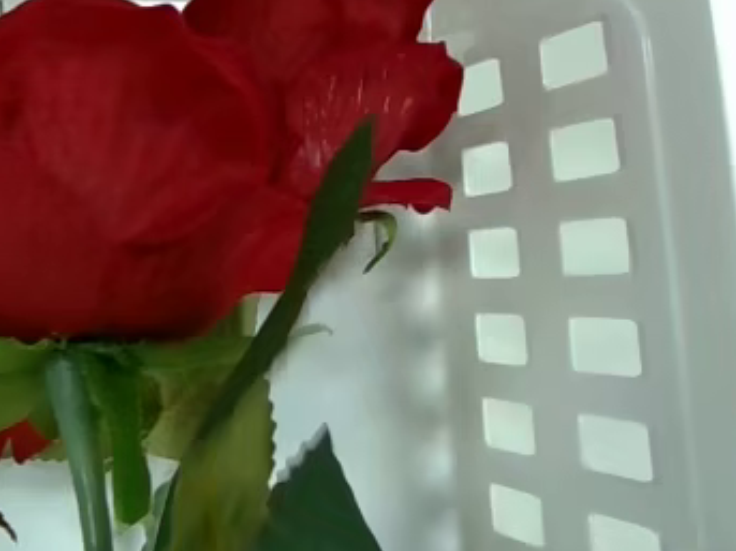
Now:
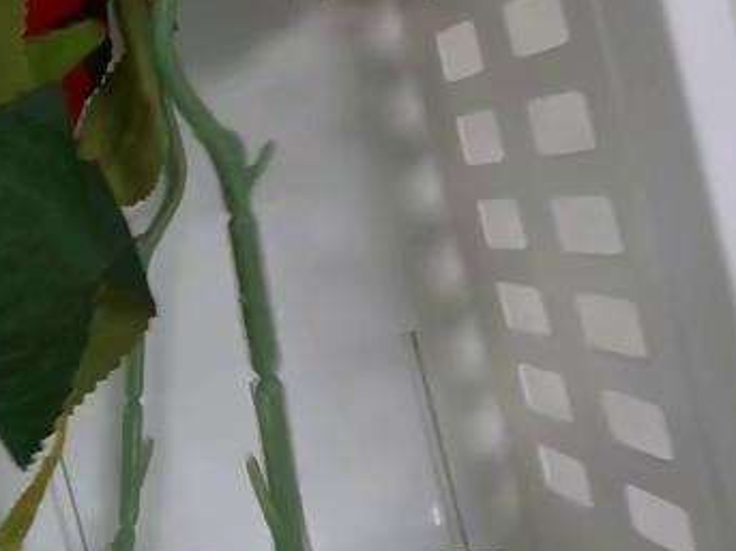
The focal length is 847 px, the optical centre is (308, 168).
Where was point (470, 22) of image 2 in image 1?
[521, 317]
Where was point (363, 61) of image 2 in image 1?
[399, 322]
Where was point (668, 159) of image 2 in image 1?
[734, 520]
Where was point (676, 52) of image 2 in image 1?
out of view
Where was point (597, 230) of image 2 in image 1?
out of view
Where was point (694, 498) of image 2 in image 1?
out of view
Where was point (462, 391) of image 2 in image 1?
out of view
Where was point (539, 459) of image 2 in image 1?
out of view
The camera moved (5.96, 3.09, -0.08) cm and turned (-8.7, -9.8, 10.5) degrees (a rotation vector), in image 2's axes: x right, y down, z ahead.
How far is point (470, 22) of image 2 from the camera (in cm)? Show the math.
In image 1: (521, 317)
Lens distortion: small
Corrected for the turn = (521, 317) rotated by (8.7, 9.8, -10.5) degrees = (693, 136)
Disparity in x = 693 - 470 = 223 px
Pixels from centre = 693 - 308 = 385 px
Depth = (focal length * move right - pixels from centre * move ahead) / disparity = (847 * 5.96 - 385 * (-0.08)) / 223 = (5048.12 - (-30.8)) / 223 = 5078.92 / 223 = 22.8 cm
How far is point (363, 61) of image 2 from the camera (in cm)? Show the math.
In image 1: (399, 322)
Lens distortion: small
Corrected for the turn = (399, 322) rotated by (8.7, 9.8, -10.5) degrees = (562, 162)
Disparity in x = 562 - 363 = 199 px
Pixels from centre = 562 - 308 = 254 px
Depth = (focal length * move right - pixels from centre * move ahead) / disparity = (847 * 5.96 - 254 * (-0.08)) / 199 = (5048.12 - (-20.32)) / 199 = 5068.44 / 199 = 25.5 cm
